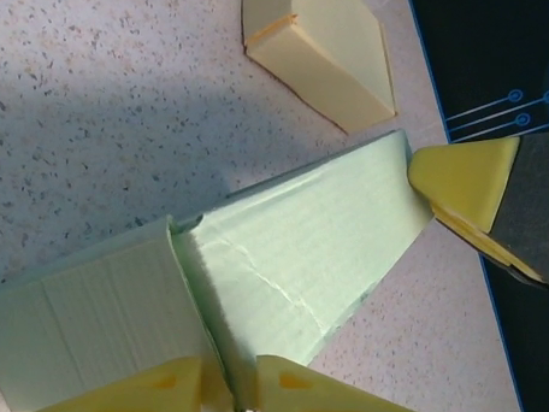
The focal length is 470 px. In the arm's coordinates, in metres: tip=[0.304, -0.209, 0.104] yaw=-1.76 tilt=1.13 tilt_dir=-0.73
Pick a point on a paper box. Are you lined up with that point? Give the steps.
Paper box: pixel (293, 259)
Where the gripper would land if lowered straight down: (226, 382)
Gap right in the image ≈ 0.015 m
Gap up in the image ≈ 0.027 m
Image right, in the arm's axes = (cos(yaw), sin(yaw)) = (cos(-1.76), sin(-1.76)) = (-0.188, -0.982)
Image up, in the arm's axes = (-sin(yaw), cos(yaw)) = (0.982, -0.188)
Move = gap right × image right + gap up × image up = 0.015 × (-0.188, -0.982) + 0.027 × (0.982, -0.188) = (0.024, -0.020) m
New position = tip + move = (0.304, -0.209) + (0.024, -0.020) = (0.328, -0.229) m
Distance to move = √(0.024² + (-0.020)²) = 0.031 m
Lined up (within 0.02 m)? 0.031 ≥ 0.02, so no
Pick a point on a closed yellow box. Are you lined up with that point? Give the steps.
Closed yellow box: pixel (317, 24)
Where the gripper would land if lowered straight down: (226, 382)
Gap right in the image ≈ 0.145 m
Gap up in the image ≈ 0.237 m
Image right, in the arm's axes = (cos(yaw), sin(yaw)) = (cos(-1.76), sin(-1.76)) = (-0.188, -0.982)
Image up, in the arm's axes = (-sin(yaw), cos(yaw)) = (0.982, -0.188)
Move = gap right × image right + gap up × image up = 0.145 × (-0.188, -0.982) + 0.237 × (0.982, -0.188) = (0.205, -0.187) m
New position = tip + move = (0.304, -0.209) + (0.205, -0.187) = (0.509, -0.396) m
Distance to move = √(0.205² + (-0.187)²) = 0.277 m
Lined up (within 0.02 m)? 0.277 ≥ 0.02, so no
